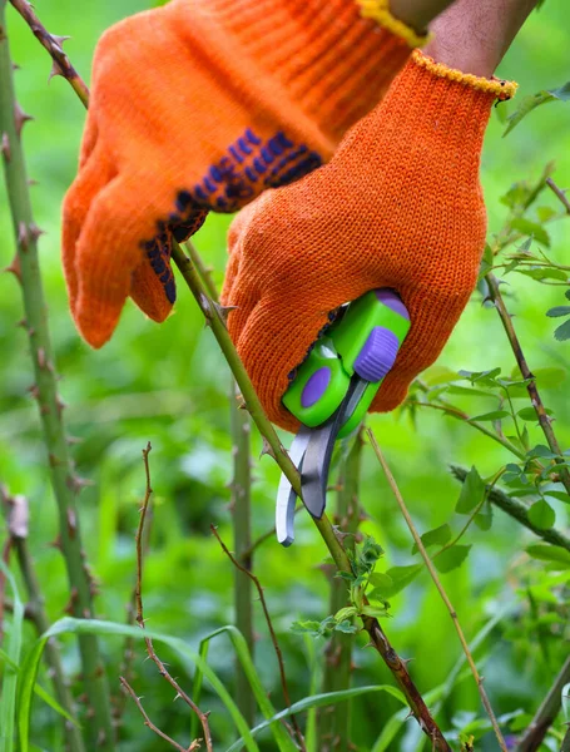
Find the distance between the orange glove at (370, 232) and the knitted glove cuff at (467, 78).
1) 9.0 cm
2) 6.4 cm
1) 9.0 cm
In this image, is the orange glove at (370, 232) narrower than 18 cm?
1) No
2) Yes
2) Yes
